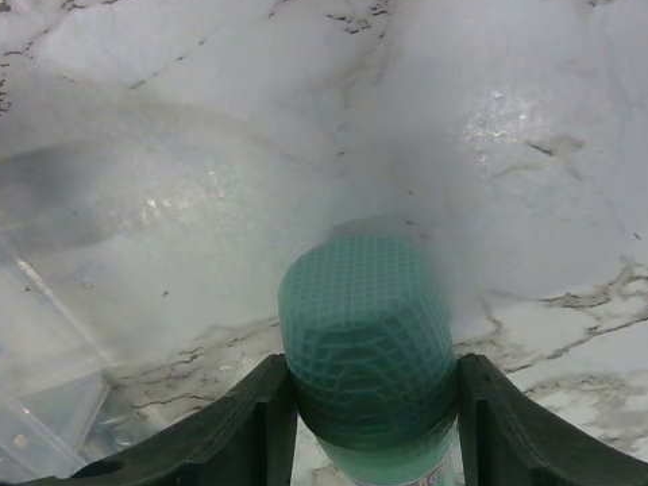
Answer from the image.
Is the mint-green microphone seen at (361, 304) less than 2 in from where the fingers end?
Yes
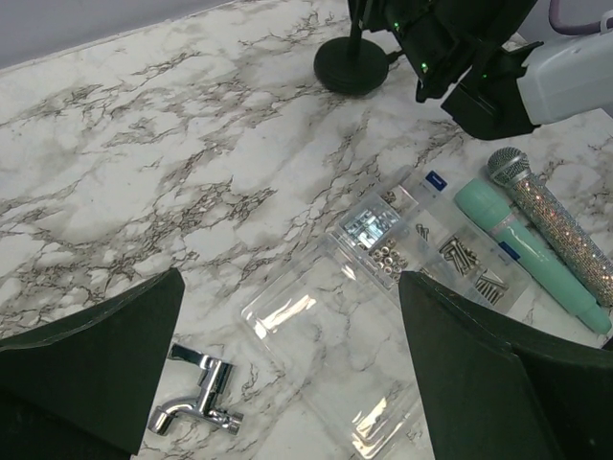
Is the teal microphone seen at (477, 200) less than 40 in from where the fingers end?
Yes
